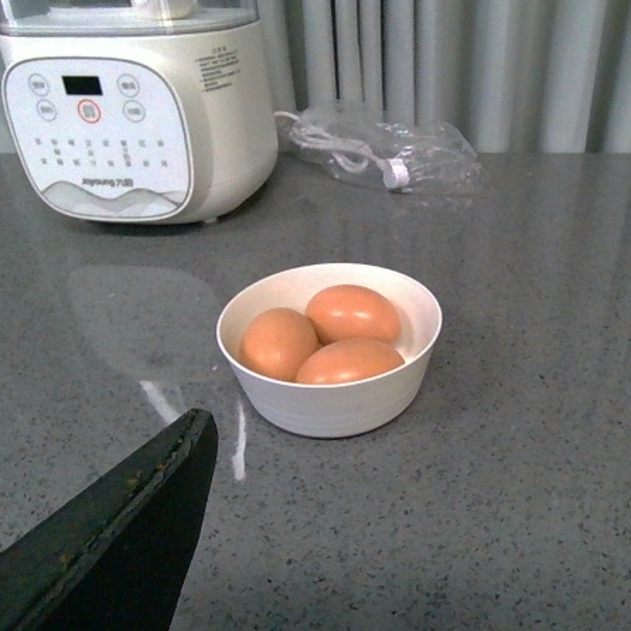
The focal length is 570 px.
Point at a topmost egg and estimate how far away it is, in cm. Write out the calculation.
Pixel: (345, 311)
Opposite edges: (306, 313), (398, 315)
Size in pixels = sqrt((398 - 306)^2 + (315 - 313)^2) = 92 px
Real size: about 5.3 cm
Depth = focal length * real size / size in pixels = 570 * 5.3 / 92 = 32.8 cm
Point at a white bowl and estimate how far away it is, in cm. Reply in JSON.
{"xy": [338, 410], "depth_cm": 26.2}
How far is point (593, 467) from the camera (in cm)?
26.6
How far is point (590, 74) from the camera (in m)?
0.673
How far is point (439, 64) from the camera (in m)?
0.662
